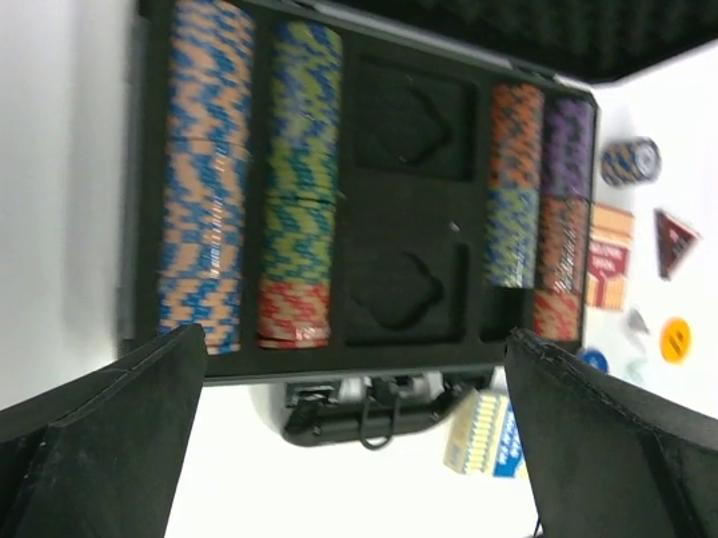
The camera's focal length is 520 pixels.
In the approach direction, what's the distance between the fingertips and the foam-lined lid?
about 25.9 centimetres
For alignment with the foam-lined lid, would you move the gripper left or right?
right
